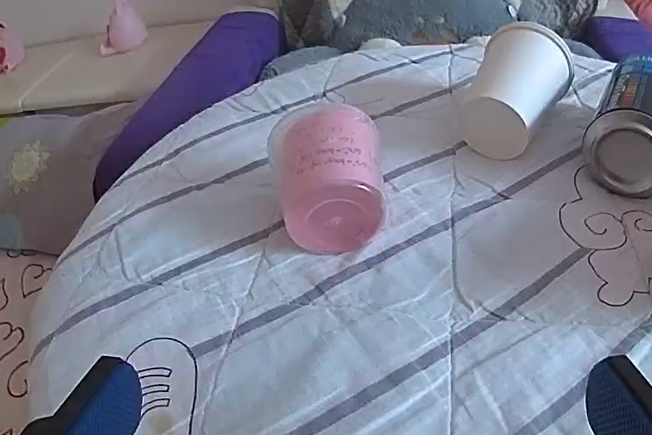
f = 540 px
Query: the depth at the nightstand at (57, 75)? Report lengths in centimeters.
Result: 118.9 cm
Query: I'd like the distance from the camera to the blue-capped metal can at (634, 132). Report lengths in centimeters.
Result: 29.4 cm
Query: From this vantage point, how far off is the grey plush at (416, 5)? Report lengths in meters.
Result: 0.915 m
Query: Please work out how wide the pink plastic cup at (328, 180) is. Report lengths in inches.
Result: 2.3 in
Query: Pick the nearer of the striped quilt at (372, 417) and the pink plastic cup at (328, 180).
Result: the striped quilt
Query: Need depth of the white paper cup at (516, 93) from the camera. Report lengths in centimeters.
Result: 33.8 cm
